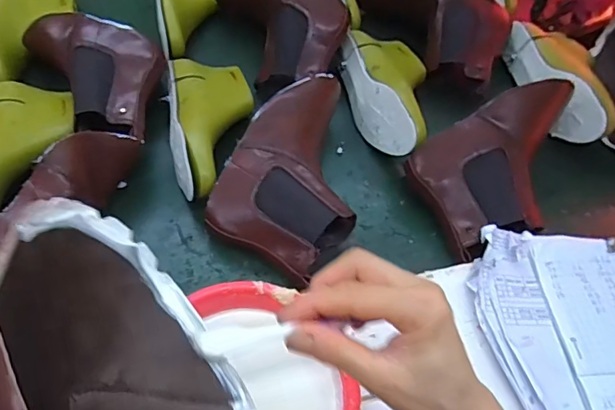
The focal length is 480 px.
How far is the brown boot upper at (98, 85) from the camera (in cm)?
65.9
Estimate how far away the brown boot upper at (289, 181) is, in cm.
59.8
